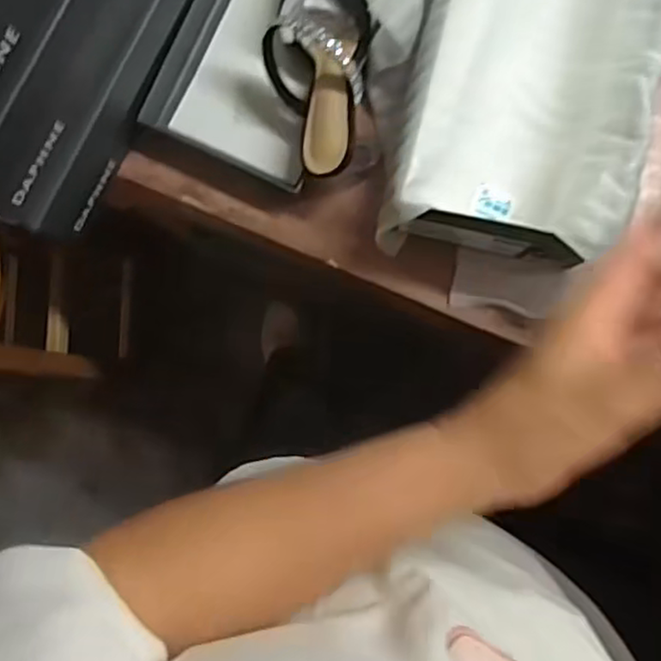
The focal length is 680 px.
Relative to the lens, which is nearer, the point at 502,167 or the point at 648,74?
the point at 648,74

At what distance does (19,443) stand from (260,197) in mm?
935

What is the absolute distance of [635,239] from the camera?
0.337m

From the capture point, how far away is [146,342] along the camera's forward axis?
1194 mm

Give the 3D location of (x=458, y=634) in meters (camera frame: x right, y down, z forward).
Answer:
(0.051, 0.126, 0.295)

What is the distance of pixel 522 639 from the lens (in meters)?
0.325

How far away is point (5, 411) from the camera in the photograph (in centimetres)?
128.3

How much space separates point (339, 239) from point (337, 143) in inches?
3.76

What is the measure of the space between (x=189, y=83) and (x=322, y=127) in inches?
6.02

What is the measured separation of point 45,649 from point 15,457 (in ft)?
3.908

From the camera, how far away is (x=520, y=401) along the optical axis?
0.987ft

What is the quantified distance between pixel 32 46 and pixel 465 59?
1.028 ft

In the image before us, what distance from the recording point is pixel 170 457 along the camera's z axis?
1.242 meters

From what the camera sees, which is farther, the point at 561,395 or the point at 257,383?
the point at 257,383

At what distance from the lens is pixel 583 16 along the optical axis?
558mm

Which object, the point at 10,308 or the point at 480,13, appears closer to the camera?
the point at 480,13

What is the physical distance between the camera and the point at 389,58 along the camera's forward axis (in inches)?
22.24

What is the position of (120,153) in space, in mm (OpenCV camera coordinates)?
(-195, -164, 610)

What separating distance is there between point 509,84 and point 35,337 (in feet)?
2.351

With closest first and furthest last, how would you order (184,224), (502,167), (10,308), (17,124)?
(17,124) < (502,167) < (10,308) < (184,224)

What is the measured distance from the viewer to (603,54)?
555 mm

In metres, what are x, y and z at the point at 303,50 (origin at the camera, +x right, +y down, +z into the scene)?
(-0.026, -0.248, 0.599)

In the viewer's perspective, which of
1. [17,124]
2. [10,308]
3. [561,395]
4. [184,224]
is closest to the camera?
[561,395]
